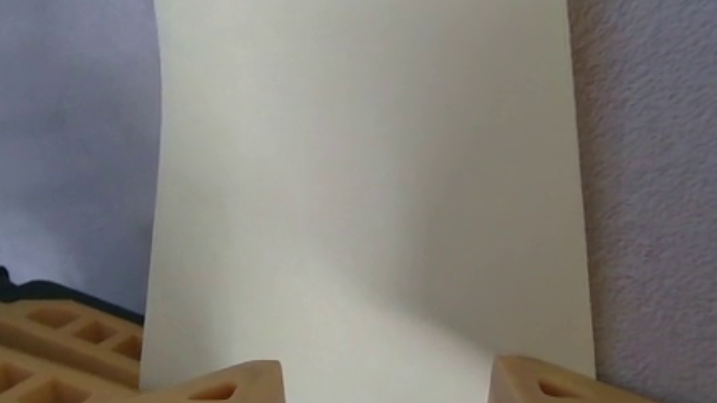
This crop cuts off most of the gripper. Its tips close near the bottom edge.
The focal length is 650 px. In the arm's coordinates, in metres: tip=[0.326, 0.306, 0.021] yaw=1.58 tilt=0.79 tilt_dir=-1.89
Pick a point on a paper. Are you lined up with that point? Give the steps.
Paper: at (369, 223)
Going straight down, the gripper lands at: (437, 359)
Gap right in the picture ≈ -0.015 m
Gap up in the picture ≈ 0.019 m
Picture right, in the arm's axes = (cos(yaw), sin(yaw)) = (cos(1.58), sin(1.58)) = (-0.009, 1.000)
Picture up, in the arm's axes = (-sin(yaw), cos(yaw)) = (-1.000, -0.009)
Move = gap right · picture right + gap up · picture up = -0.015 · (-0.009, 1.000) + 0.019 · (-1.000, -0.009) = (-0.019, -0.015) m
New position = tip + move = (0.326, 0.306) + (-0.019, -0.015) = (0.307, 0.291) m
Length of the move = √((-0.019)² + (-0.015)²) = 0.024 m
Lined up (within 0.02 m)? 0.024 ≥ 0.02, so no
